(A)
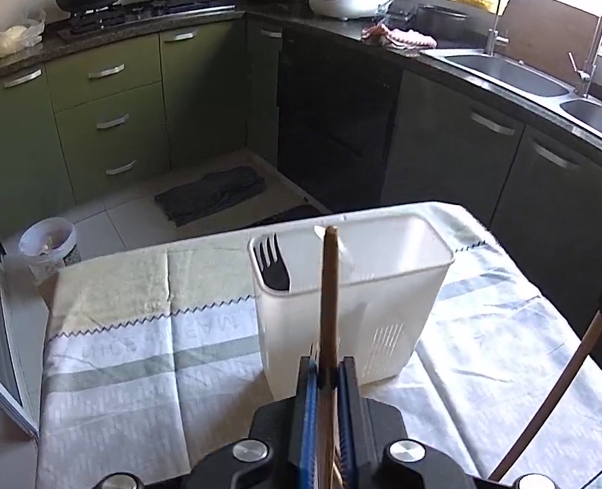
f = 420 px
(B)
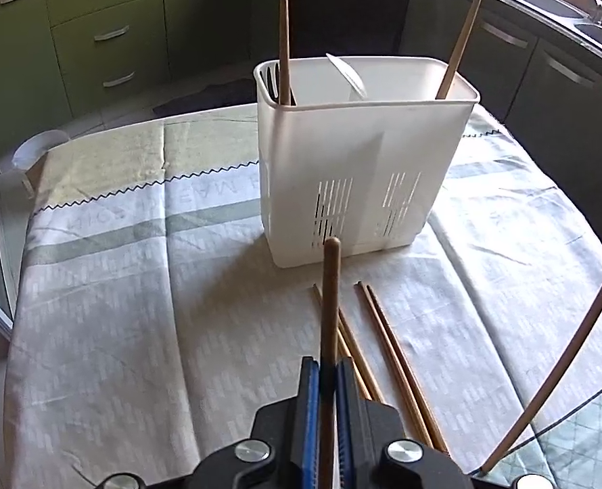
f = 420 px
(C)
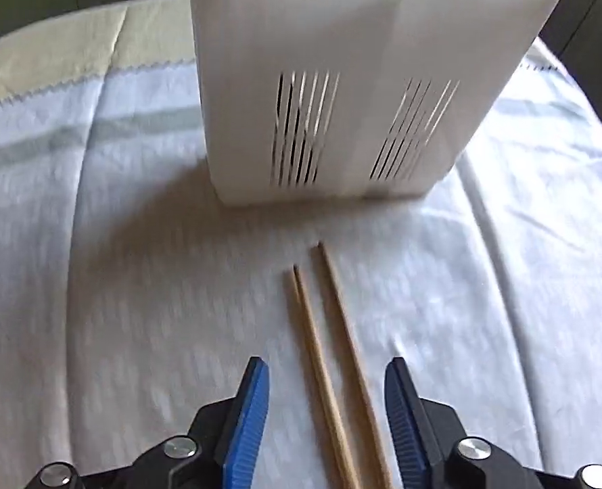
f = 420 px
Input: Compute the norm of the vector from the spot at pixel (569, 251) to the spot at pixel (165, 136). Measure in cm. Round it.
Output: around 28 centimeters
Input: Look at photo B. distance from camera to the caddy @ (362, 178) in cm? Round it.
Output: around 28 centimeters
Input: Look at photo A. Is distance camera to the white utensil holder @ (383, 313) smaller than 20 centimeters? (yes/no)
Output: no
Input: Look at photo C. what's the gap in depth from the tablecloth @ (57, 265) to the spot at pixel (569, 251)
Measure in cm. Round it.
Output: around 4 centimeters
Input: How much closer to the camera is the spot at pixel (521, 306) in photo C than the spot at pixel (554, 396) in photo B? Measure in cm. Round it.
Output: 6 centimeters
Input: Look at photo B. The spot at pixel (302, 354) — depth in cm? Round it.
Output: around 30 centimeters
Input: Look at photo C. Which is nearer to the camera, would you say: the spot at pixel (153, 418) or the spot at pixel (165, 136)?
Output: the spot at pixel (153, 418)
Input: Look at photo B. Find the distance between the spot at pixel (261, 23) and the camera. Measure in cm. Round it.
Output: around 167 centimeters
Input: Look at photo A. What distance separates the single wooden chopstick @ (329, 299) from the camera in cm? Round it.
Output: around 13 centimeters
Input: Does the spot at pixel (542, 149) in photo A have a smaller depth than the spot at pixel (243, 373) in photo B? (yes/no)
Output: no
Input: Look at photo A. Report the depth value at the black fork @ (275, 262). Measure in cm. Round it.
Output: around 31 centimeters
